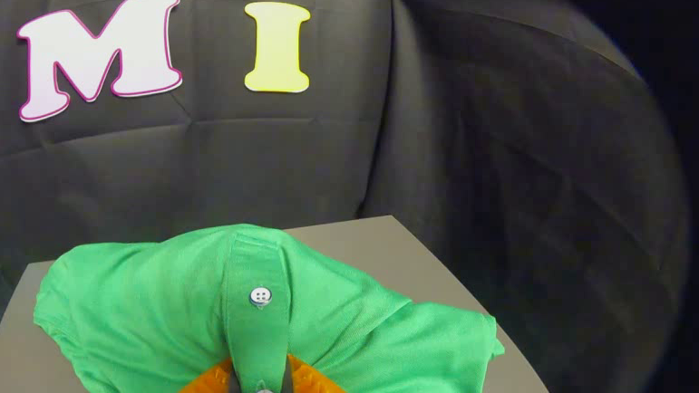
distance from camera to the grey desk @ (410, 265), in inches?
10.0

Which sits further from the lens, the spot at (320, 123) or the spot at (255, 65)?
spot at (320, 123)

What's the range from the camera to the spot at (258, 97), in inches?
25.3

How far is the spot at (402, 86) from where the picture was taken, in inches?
30.0

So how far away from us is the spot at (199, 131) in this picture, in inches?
23.3

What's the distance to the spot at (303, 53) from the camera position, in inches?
25.7

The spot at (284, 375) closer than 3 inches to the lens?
No.

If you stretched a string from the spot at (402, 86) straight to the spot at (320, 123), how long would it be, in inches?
10.3

